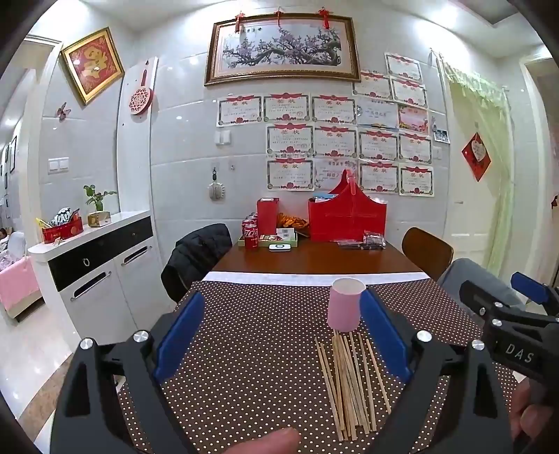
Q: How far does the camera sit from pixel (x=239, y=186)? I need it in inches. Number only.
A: 49.7
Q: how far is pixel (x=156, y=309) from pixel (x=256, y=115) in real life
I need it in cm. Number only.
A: 152.7
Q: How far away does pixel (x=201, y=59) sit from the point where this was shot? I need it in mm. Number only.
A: 1021
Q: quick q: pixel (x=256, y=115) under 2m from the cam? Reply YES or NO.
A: YES.
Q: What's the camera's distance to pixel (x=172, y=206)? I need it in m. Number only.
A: 1.339
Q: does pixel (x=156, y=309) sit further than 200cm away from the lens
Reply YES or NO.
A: NO.
